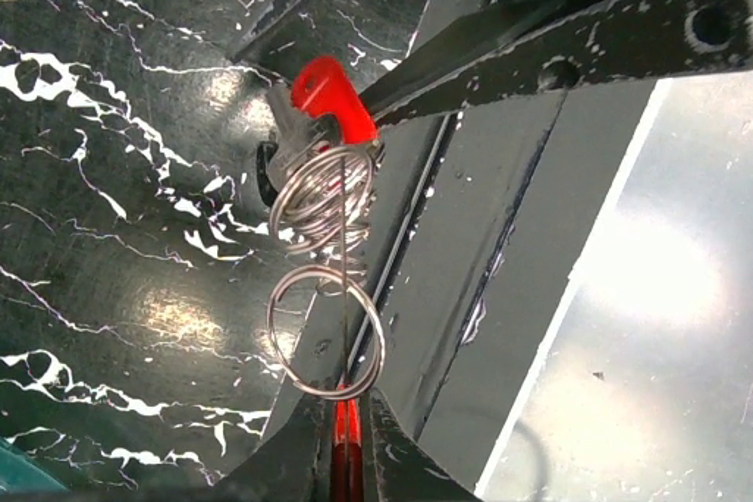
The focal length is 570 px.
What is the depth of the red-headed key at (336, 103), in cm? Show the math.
True size ≈ 1.5 cm
Endpoints: (311, 118), (356, 92)
Size in pixels = √((356 − 311)² + (118 − 92)²) = 52 px
Distance = focal length × true size ÷ size in pixels = 570 × 1.5 ÷ 52 = 16.4 cm
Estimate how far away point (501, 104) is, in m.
0.350
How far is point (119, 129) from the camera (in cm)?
30.3
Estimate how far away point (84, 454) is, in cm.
34.5
